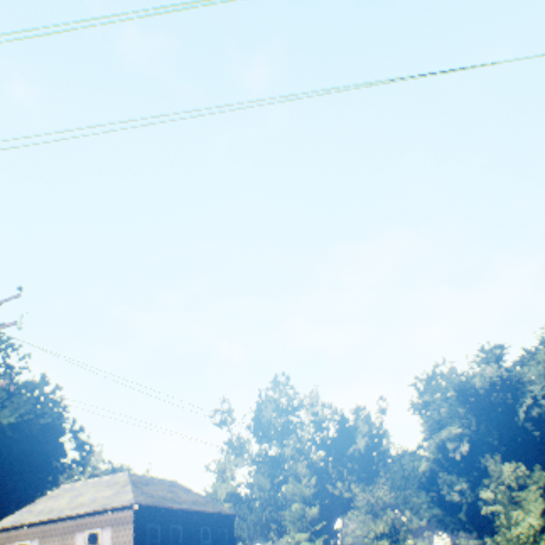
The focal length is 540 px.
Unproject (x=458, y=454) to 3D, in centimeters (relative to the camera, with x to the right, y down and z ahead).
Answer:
(1707, 1719, 4910)

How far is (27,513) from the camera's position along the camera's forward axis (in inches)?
1175

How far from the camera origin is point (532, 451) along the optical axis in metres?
53.4

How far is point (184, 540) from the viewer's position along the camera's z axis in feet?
95.5

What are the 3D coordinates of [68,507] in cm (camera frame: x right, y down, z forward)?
(-1131, 1312, 2867)

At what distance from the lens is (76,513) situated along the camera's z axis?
27.4 meters

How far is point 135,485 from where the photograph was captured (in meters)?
29.0

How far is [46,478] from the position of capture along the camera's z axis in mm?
51890

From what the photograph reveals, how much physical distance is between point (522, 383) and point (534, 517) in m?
32.0

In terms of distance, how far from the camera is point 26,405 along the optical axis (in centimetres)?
4587

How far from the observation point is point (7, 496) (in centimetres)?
5087

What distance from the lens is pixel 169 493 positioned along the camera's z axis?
101 ft

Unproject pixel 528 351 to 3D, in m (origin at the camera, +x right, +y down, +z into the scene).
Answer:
(32.67, 10.66, 69.10)
